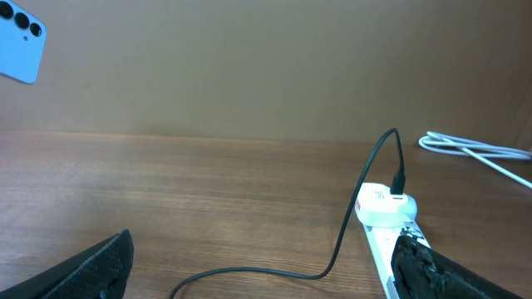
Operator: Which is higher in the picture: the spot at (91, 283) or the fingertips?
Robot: The fingertips
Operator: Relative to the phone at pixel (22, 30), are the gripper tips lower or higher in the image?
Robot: Lower
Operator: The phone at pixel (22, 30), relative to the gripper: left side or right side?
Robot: Left
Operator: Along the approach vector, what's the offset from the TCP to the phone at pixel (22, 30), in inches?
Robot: 8.4 in
